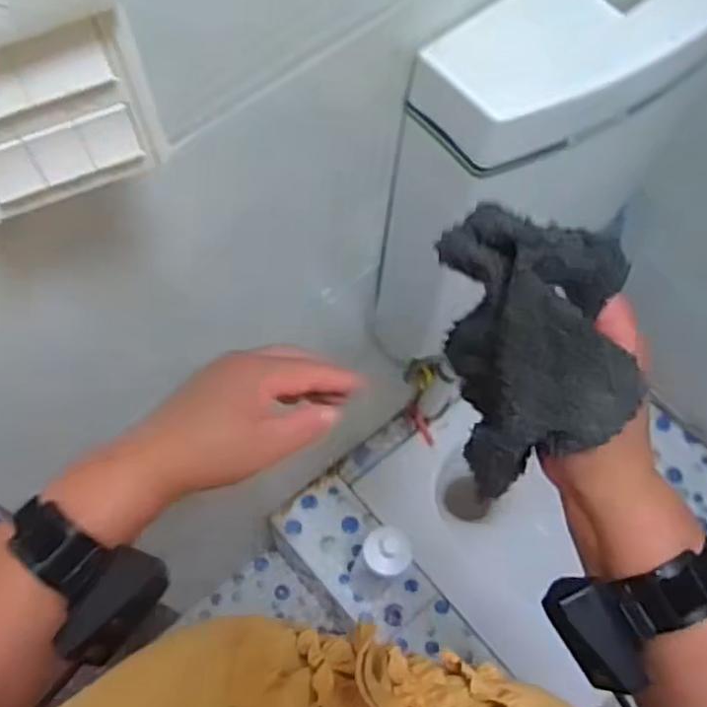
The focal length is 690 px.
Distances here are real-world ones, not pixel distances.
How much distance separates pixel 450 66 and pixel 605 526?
0.330 m

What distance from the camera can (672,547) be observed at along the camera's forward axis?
1.292 ft

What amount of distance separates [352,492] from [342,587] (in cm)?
18.5

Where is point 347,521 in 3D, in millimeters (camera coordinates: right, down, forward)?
(-11, 321, 1284)

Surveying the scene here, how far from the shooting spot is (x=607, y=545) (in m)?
0.408

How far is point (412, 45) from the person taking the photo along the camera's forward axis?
533 millimetres

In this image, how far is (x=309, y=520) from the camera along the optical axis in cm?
127.4

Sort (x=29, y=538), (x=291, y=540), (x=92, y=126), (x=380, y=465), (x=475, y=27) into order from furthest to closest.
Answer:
(x=380, y=465)
(x=291, y=540)
(x=475, y=27)
(x=29, y=538)
(x=92, y=126)

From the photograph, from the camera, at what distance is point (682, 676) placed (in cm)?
38.4

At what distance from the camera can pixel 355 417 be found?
134.3 cm

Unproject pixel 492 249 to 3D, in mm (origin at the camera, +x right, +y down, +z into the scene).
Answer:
(84, -60, 447)

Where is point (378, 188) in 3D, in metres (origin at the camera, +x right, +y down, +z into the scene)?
(0.020, -0.142, 0.654)

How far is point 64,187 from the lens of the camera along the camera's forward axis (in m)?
0.308

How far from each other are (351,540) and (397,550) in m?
0.249

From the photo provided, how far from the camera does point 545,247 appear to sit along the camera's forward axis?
0.415 meters

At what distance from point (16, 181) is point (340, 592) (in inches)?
41.98

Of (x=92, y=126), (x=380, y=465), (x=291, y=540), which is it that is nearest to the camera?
(x=92, y=126)

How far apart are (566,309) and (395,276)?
91.1cm

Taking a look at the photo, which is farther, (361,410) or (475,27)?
(361,410)

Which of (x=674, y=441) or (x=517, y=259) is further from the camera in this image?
(x=674, y=441)

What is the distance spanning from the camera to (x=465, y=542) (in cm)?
137.1

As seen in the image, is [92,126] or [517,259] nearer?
[92,126]

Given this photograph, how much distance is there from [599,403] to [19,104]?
0.311 m
